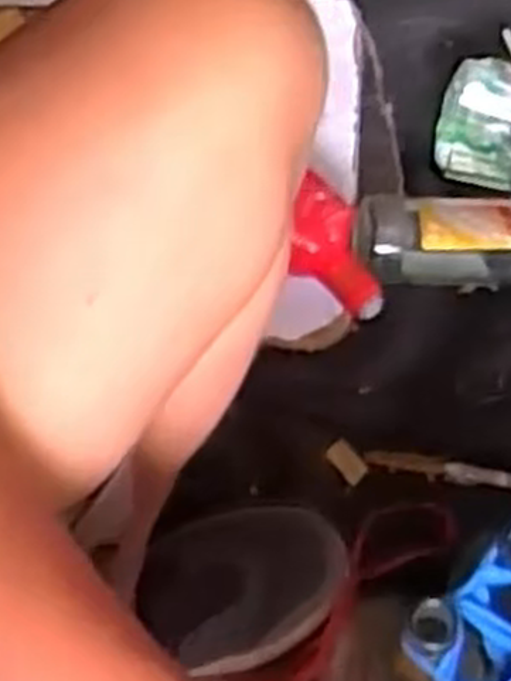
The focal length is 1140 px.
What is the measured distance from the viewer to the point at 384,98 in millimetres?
980

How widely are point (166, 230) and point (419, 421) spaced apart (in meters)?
0.505

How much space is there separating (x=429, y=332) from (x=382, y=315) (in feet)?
0.142

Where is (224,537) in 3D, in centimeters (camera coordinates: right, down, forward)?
(-2.2, 14.0, 80.8)

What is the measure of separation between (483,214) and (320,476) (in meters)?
0.235

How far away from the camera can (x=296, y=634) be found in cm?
78.0

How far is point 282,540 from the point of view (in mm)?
793

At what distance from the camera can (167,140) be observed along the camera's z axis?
0.402 metres

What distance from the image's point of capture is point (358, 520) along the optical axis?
83.9 centimetres

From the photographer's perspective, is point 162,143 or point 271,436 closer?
point 162,143

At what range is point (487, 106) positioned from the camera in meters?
0.947

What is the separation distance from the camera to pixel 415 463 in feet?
2.834

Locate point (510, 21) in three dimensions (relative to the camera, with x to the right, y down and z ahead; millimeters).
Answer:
(225, -282, 1006)

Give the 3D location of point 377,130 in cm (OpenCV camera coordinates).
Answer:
(10.5, -18.0, 97.8)

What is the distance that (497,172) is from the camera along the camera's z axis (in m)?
0.956

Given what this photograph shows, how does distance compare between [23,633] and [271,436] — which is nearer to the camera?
[23,633]

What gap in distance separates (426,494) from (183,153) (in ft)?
1.669

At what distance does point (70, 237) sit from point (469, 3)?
71.9cm

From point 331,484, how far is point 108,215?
486 mm

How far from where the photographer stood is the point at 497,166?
3.134 feet
